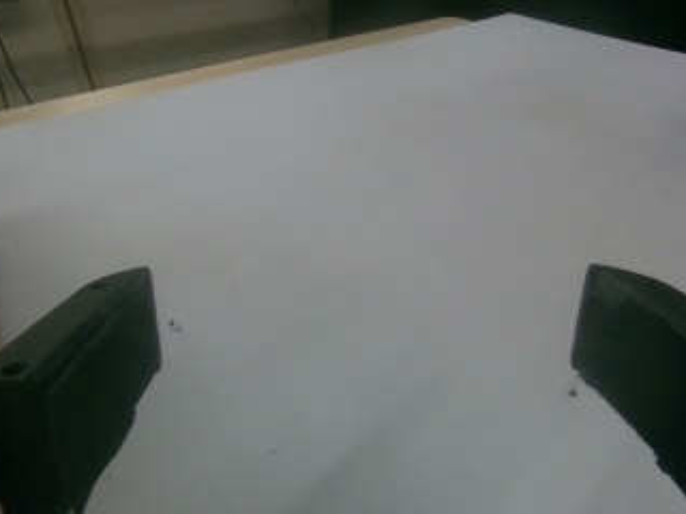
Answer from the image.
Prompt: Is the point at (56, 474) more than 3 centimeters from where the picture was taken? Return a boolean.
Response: true

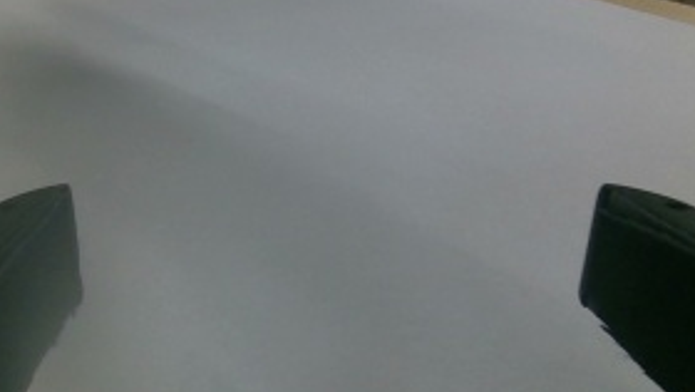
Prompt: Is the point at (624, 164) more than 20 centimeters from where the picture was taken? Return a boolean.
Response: true

